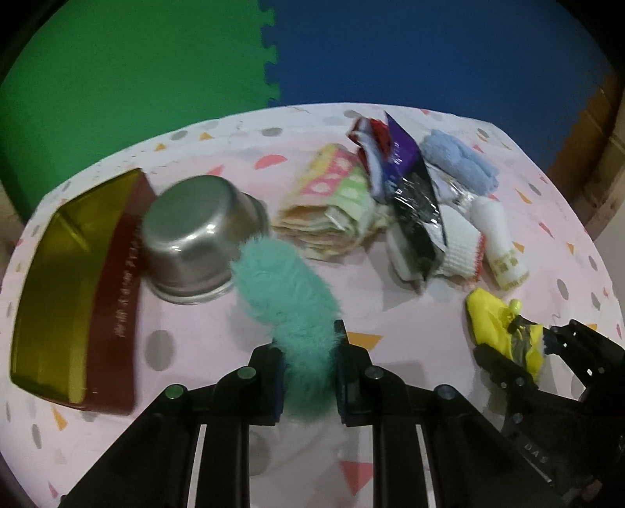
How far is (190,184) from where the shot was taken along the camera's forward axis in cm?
18.2

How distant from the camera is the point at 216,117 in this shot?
0.350m

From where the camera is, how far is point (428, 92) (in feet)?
1.164

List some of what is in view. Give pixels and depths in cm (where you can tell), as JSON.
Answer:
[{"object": "upturned steel bowl", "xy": [195, 238], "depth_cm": 15.5}, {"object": "red-and-gold box", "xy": [74, 289]}, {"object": "fluffy teal scrunchie", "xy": [287, 301], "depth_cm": 11.9}]

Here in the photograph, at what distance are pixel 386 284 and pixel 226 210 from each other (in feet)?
0.434

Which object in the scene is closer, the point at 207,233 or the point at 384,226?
the point at 207,233

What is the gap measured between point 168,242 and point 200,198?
1.74 inches

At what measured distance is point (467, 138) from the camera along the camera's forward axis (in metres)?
0.334

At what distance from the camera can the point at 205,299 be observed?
0.169 metres

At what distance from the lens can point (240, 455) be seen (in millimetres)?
44

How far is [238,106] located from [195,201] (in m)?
0.296

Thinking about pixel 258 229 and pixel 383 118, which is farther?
pixel 383 118

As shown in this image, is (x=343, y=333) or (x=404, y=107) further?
(x=404, y=107)

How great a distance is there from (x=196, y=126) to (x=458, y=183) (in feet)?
1.367

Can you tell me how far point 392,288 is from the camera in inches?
6.90

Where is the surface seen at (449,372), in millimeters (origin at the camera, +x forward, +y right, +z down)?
(138, 98, 75)

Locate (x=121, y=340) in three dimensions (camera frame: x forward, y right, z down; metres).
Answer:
(0.131, -0.140, 0.055)

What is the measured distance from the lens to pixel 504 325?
0.423ft
